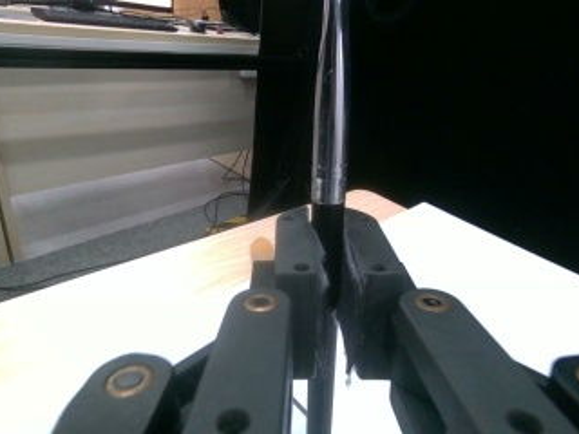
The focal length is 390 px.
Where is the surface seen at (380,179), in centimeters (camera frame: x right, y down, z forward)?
(33.3, -13.5, 143.1)

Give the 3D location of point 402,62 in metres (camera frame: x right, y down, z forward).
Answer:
(0.366, -0.501, 1.265)

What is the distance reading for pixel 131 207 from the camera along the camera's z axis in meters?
1.657

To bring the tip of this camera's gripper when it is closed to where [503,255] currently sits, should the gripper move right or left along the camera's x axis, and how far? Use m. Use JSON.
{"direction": "right", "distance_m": 0.242}

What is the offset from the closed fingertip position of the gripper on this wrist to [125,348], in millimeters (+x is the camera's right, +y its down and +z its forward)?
(-119, 82, 148)

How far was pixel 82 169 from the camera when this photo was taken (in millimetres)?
1312

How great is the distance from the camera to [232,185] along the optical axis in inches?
80.95

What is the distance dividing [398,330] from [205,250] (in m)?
0.358

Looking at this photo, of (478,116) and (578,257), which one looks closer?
(578,257)

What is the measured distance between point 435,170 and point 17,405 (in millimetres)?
1244

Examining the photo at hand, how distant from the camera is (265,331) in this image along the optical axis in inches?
2.54

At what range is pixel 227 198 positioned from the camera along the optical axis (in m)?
1.987

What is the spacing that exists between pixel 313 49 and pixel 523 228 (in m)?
0.834

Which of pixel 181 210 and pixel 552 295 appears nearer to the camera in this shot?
pixel 552 295

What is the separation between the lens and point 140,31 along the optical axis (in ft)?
3.977

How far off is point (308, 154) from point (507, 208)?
667 millimetres

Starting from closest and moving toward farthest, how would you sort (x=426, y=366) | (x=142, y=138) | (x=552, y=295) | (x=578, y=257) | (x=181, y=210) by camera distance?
(x=426, y=366), (x=552, y=295), (x=578, y=257), (x=142, y=138), (x=181, y=210)

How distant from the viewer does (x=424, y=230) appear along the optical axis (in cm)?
48.3

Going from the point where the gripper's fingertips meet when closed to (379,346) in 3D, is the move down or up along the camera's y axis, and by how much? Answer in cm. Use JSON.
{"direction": "down", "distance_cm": 2.0}

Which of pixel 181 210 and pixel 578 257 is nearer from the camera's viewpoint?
pixel 578 257

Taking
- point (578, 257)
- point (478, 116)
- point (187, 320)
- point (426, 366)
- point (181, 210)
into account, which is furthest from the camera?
point (181, 210)

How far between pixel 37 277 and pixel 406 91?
1360mm

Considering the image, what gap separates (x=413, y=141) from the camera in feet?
4.257

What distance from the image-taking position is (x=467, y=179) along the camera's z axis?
3.897 ft

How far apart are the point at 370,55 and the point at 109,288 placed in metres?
1.265

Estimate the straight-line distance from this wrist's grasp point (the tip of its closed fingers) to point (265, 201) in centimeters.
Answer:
138.3

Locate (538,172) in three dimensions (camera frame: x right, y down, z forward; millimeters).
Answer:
(660, -118, 1039)
